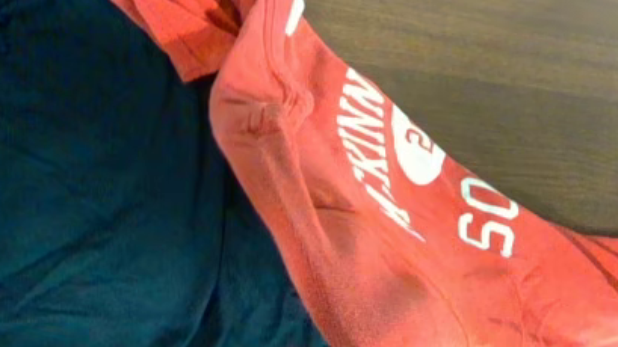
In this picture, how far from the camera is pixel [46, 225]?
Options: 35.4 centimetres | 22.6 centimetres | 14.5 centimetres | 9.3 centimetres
35.4 centimetres
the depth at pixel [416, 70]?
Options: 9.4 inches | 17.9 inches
17.9 inches
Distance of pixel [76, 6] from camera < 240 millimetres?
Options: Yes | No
No
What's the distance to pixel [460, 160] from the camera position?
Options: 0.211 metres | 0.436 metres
0.436 metres
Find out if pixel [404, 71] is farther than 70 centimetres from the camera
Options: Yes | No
No
